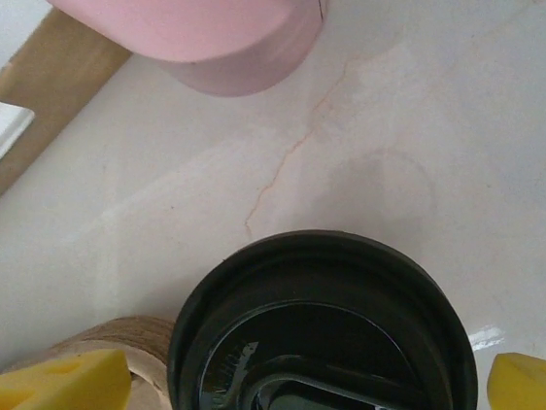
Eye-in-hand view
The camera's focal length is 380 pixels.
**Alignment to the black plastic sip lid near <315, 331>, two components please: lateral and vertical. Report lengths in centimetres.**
0.2 to the right and 0.9 up

